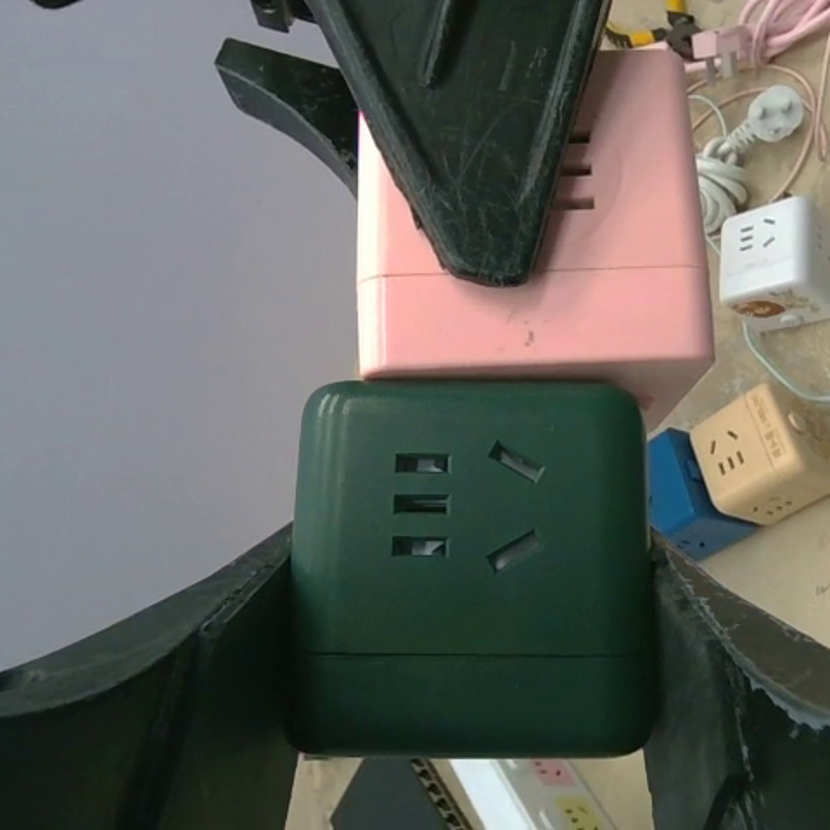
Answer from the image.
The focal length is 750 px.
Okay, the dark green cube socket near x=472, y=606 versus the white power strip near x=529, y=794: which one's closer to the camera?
dark green cube socket
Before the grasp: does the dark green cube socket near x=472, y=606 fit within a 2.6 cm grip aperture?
no
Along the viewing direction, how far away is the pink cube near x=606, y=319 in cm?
11.8
